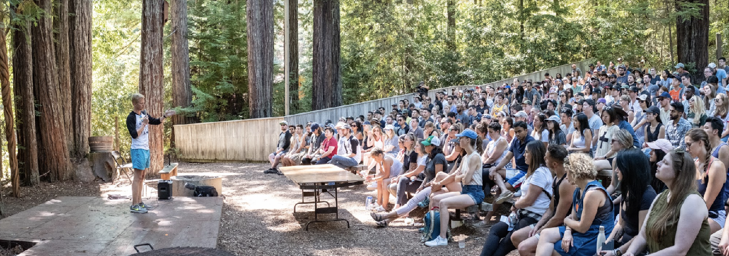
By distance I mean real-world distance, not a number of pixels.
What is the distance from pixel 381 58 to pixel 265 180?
15.0 metres

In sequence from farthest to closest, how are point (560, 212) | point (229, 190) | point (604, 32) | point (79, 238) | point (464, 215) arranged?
point (604, 32)
point (229, 190)
point (464, 215)
point (79, 238)
point (560, 212)

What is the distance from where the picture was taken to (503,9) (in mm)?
27922

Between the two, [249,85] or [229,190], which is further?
[249,85]

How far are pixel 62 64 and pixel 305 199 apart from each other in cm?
607

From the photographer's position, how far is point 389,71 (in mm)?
28094

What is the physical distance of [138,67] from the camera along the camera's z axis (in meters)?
25.0

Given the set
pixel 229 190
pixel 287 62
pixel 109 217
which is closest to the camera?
pixel 109 217

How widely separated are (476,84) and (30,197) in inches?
818

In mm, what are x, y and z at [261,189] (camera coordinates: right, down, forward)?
(-2242, 1324, 12250)

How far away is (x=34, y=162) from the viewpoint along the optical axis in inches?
424

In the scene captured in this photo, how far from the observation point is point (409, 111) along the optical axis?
55.9 ft

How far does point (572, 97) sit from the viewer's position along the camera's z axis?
14672 mm

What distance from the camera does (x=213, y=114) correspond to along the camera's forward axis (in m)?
24.0

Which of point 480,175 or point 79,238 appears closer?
point 79,238

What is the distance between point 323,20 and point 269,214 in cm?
1365

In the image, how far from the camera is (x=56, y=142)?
11469 millimetres

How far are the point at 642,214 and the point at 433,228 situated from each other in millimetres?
3071

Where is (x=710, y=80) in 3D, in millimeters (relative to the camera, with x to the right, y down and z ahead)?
(6840, -946, 11148)

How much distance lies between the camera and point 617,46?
86.9ft

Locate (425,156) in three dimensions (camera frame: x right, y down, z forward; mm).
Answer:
(936, 440, 8594)

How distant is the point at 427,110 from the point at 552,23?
16.0 meters

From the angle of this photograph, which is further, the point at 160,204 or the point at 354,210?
the point at 354,210
